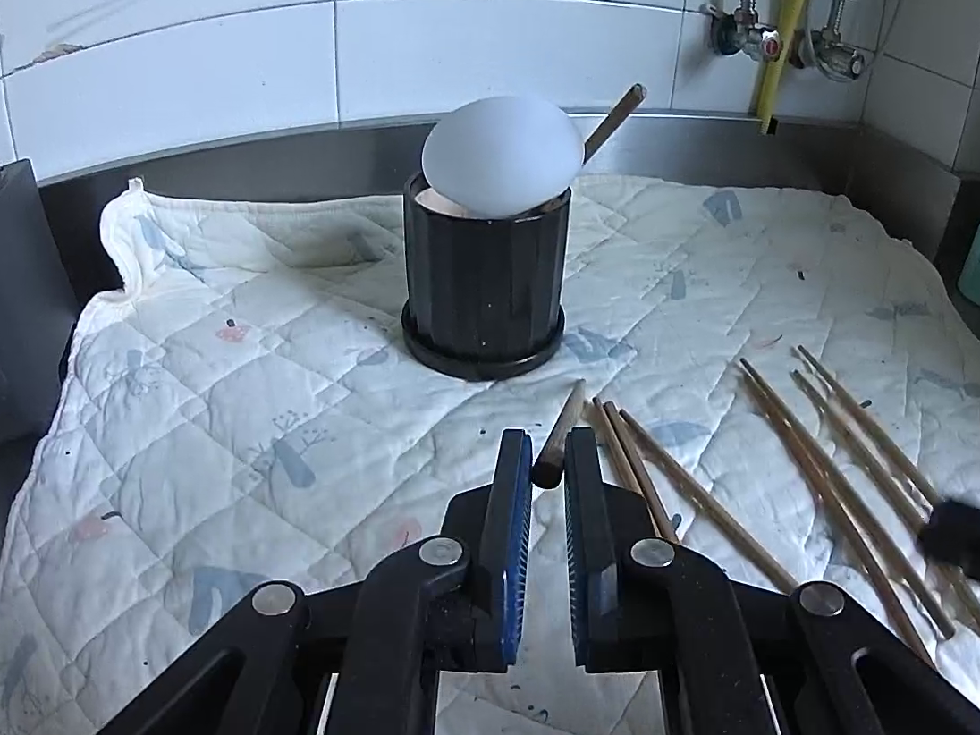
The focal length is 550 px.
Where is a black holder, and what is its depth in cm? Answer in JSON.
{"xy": [484, 295], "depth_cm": 32.6}
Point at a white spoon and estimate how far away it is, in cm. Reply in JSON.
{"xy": [502, 156], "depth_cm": 23.5}
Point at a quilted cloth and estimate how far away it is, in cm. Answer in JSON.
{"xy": [212, 411], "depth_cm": 29.5}
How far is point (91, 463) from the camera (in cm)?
23.8
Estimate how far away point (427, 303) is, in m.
0.34
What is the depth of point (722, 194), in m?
0.56
